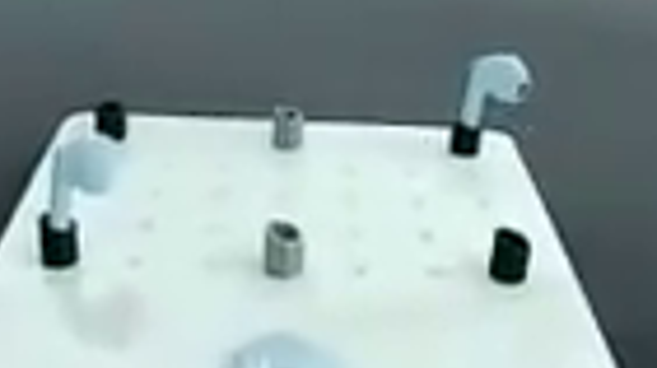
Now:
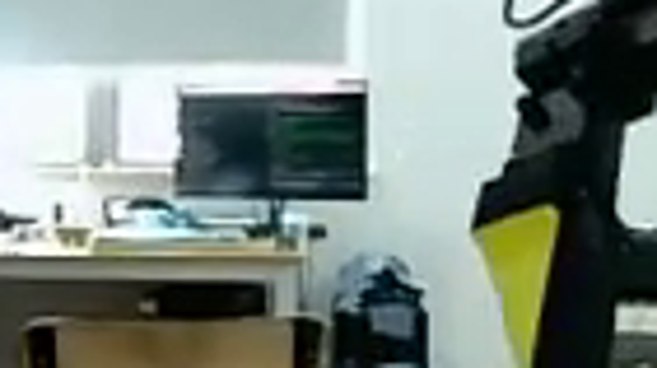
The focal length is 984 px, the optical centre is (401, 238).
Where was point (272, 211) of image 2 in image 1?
out of view
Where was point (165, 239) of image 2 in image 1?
out of view
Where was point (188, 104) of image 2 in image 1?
out of view
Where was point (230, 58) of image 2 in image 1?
out of view
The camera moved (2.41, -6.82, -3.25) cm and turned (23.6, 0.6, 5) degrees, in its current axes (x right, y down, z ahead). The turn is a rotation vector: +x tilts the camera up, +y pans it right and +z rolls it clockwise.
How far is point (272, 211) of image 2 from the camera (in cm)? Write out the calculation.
Match in image 1: out of view, so can't triangulate
Depth by eye ≈ 274.3 cm
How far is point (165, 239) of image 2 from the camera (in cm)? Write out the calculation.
Match in image 1: out of view, so can't triangulate
Depth by eye ≈ 246.0 cm
